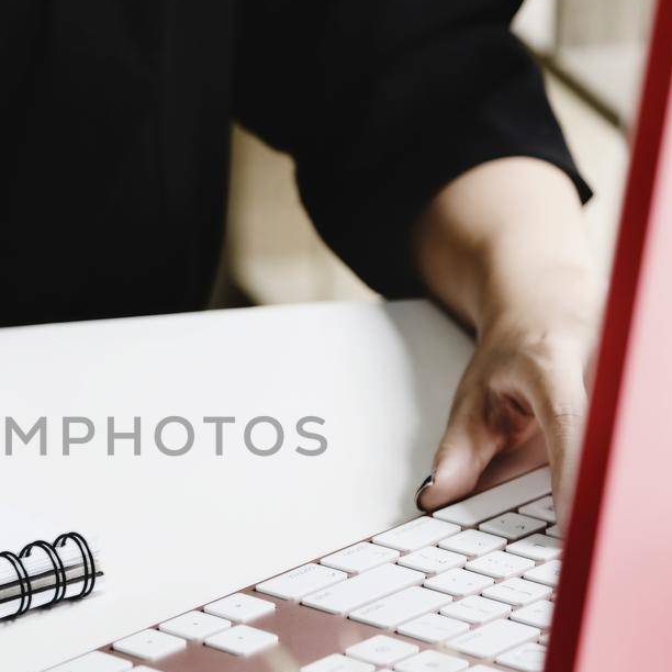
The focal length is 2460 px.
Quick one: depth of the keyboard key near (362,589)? Around 78.3 cm.
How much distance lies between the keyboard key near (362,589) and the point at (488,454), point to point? Around 12.8 cm.
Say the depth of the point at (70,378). Around 100.7 cm.
